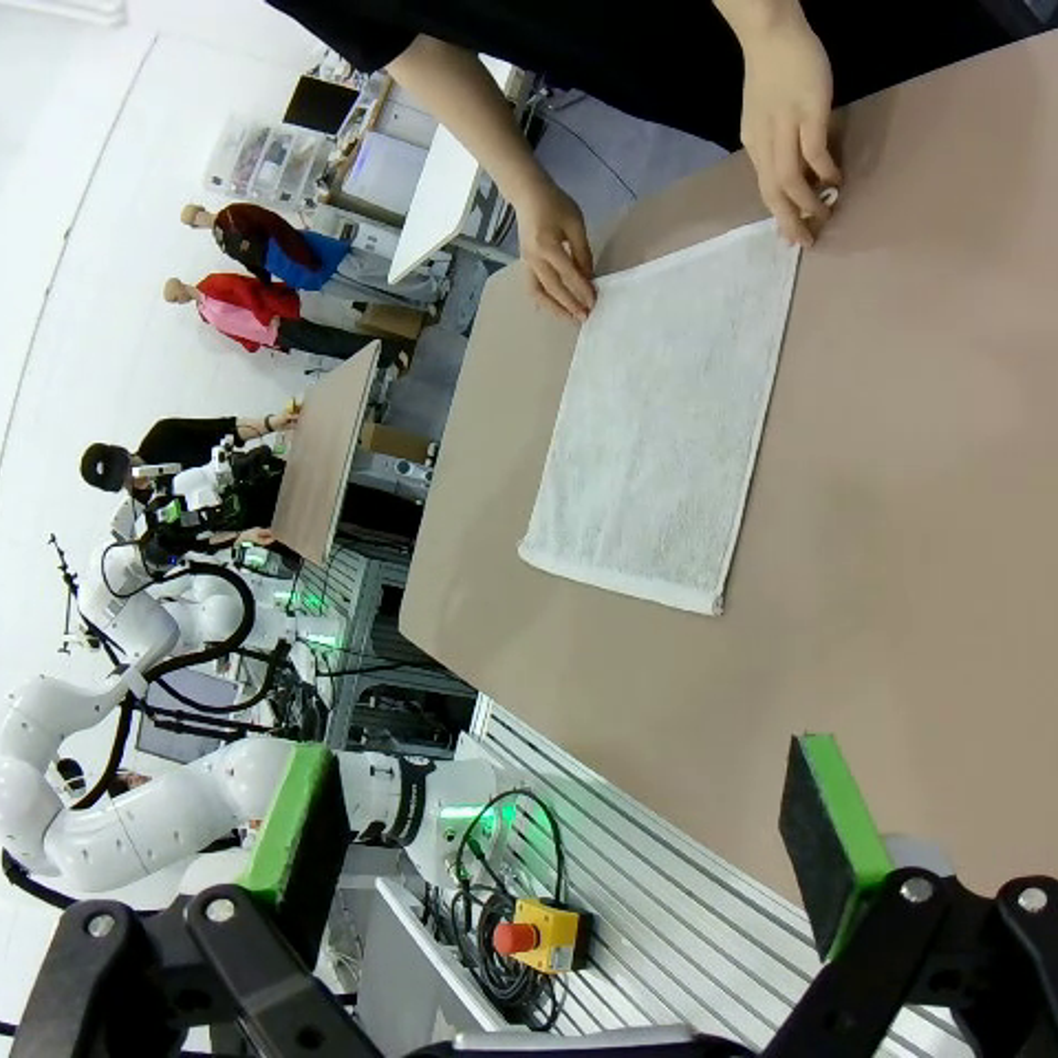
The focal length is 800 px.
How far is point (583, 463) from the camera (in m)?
0.83
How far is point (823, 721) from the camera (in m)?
0.47
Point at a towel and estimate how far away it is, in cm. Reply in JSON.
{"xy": [666, 428], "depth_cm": 70.5}
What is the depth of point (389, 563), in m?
2.11
